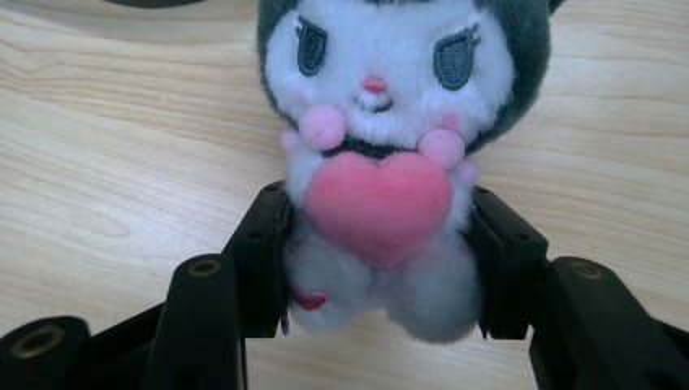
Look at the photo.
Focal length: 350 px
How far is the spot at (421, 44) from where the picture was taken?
60 millimeters
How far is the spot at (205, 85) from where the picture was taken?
150 millimeters
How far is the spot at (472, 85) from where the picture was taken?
62 millimeters
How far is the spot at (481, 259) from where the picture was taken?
79 millimeters
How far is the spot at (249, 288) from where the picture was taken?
74 millimeters
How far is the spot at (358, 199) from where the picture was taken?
63 millimeters
